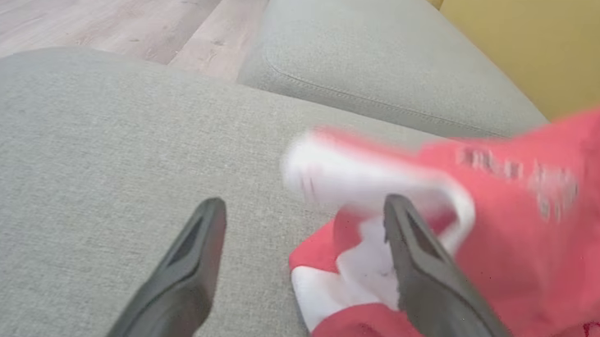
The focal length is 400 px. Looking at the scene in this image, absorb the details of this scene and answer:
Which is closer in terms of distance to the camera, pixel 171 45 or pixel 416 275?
pixel 416 275

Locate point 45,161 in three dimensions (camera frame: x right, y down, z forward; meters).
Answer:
(-0.164, -0.005, 0.257)

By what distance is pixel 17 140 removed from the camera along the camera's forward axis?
0.268 metres

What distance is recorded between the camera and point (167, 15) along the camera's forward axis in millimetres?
1624

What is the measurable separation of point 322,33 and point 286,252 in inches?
21.67

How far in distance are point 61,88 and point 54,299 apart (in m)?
0.220

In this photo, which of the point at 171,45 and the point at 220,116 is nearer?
the point at 220,116

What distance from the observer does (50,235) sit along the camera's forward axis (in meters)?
0.211

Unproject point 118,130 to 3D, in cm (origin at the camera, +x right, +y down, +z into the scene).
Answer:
(-13.5, -2.8, 30.0)

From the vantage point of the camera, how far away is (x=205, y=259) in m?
0.087

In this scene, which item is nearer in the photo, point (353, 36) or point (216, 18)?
point (353, 36)

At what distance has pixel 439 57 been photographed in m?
0.740

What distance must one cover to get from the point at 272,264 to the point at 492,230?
12.0 centimetres

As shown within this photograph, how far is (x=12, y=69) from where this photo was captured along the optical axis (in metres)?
0.356

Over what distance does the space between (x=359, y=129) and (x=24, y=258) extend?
301mm

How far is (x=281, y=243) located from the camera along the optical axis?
0.795 feet

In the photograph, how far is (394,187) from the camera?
0.140 meters

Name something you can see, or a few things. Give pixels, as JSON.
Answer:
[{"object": "garment", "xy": [597, 231]}]
